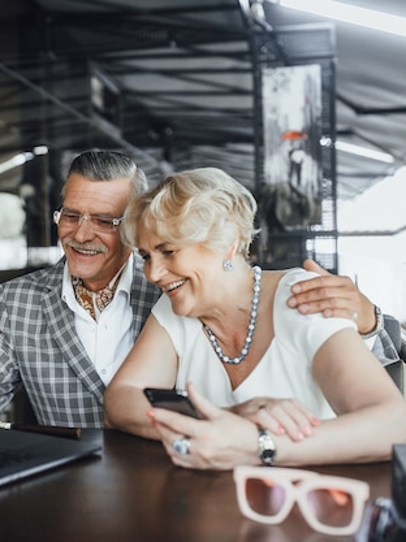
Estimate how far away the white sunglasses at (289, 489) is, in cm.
110.1
